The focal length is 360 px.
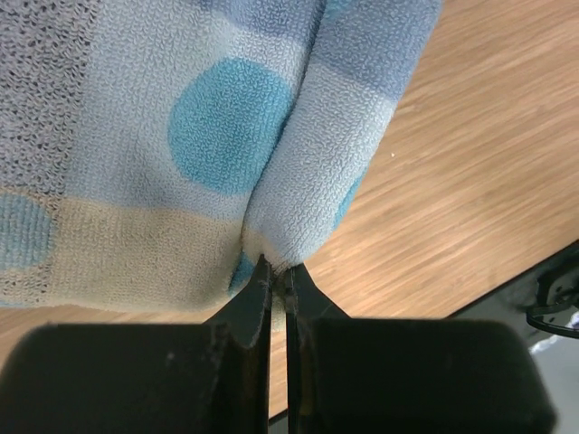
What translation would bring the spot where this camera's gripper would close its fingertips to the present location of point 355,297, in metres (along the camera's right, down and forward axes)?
(0.041, 0.027, 0.057)

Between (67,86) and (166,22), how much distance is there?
0.04 m

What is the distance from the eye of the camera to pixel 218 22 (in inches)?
4.30

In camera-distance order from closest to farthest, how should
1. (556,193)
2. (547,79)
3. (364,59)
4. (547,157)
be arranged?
(364,59), (547,79), (547,157), (556,193)

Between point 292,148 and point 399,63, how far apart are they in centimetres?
4.3

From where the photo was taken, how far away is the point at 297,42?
117mm

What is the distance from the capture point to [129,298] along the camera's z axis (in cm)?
14.2

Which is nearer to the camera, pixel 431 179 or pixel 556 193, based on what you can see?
pixel 431 179

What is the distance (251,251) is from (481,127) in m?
0.13

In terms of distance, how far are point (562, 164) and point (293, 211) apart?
0.654 ft

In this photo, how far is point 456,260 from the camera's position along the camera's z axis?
8.97 inches

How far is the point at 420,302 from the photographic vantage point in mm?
234

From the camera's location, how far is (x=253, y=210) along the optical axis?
13.4 centimetres

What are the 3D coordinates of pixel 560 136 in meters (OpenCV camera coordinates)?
(0.160, -0.048, 0.208)

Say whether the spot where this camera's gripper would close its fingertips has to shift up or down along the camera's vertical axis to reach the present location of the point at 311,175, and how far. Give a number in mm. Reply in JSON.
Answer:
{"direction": "up", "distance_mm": 33}

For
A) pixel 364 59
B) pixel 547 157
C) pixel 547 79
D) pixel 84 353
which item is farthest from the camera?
pixel 547 157

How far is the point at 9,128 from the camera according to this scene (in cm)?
10.5

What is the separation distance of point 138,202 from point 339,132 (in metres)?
0.07

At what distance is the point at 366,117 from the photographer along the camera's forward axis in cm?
11.4

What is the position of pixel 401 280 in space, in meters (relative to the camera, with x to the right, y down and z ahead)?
(0.068, 0.038, 0.216)

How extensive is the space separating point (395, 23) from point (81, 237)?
5.01 inches

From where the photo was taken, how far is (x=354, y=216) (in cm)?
17.7

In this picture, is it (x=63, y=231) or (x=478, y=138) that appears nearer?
(x=63, y=231)

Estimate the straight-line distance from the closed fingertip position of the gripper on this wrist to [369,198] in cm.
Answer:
5.7

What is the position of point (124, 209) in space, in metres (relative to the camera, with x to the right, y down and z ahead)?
(-0.060, -0.003, 0.128)

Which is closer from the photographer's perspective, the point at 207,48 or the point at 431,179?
the point at 207,48

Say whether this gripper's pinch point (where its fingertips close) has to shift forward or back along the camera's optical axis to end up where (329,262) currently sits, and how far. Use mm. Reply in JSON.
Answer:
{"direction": "forward", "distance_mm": 36}
